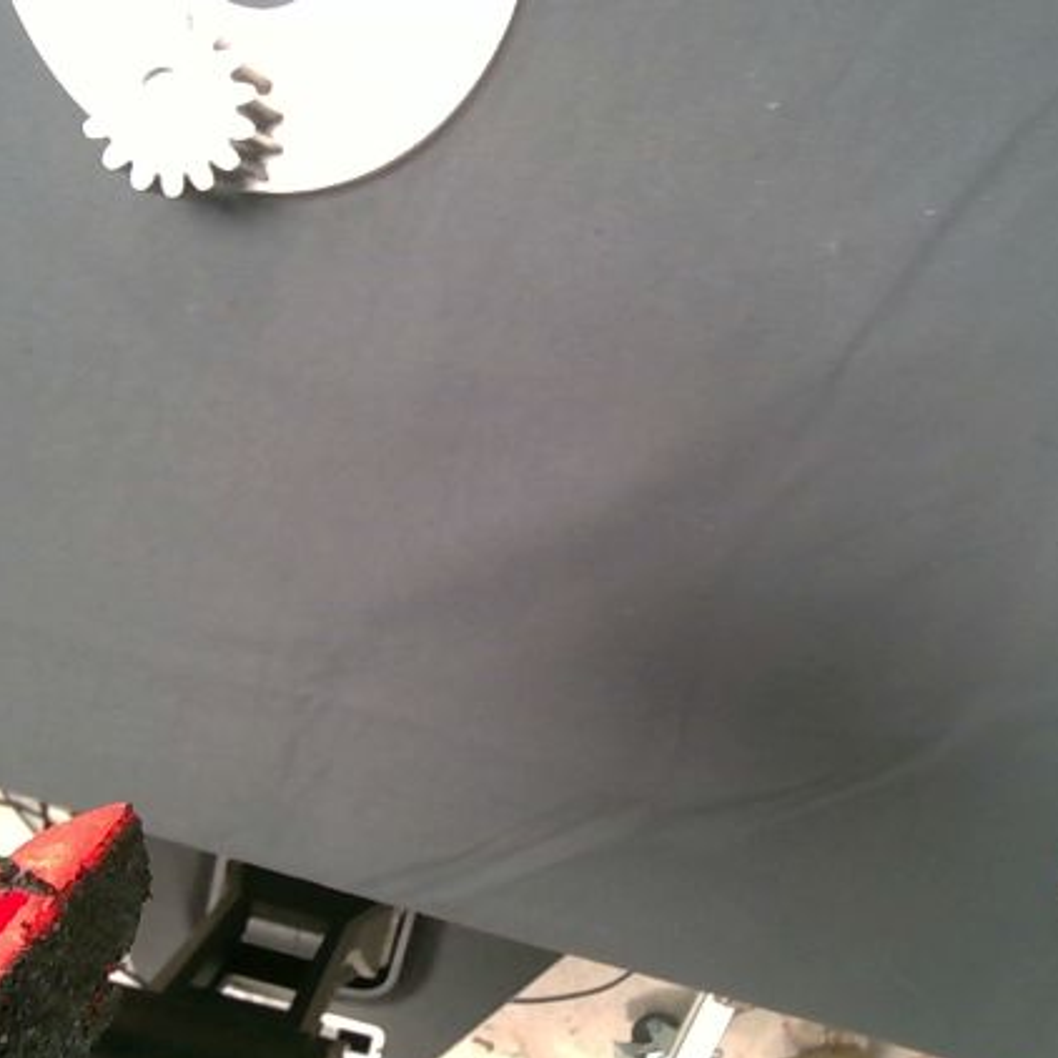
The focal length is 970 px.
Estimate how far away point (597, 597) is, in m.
0.301
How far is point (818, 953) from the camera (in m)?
0.334
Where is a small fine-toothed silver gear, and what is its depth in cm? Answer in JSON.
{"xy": [189, 124], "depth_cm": 25.3}
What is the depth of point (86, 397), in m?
0.289
